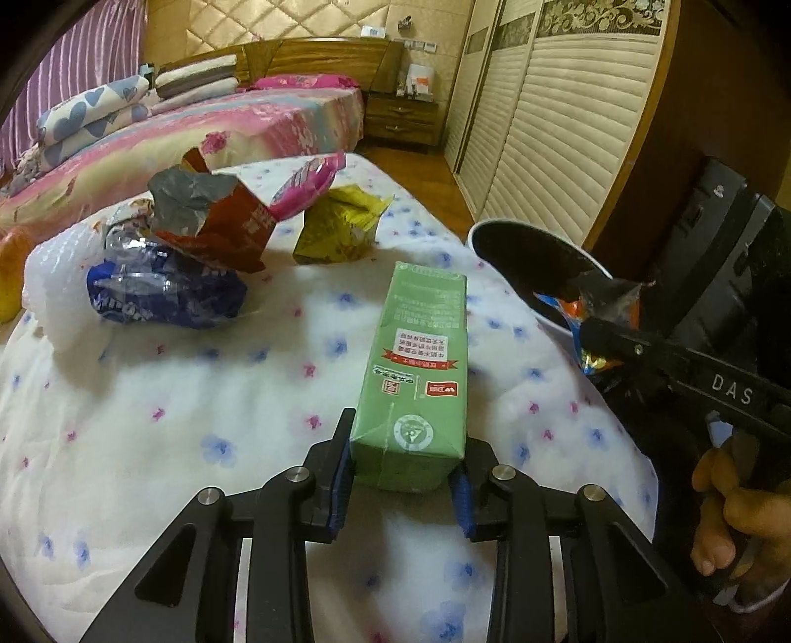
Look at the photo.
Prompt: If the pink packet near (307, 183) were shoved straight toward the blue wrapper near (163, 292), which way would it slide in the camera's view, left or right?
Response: left

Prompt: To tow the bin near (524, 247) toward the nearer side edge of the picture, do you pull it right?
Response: yes

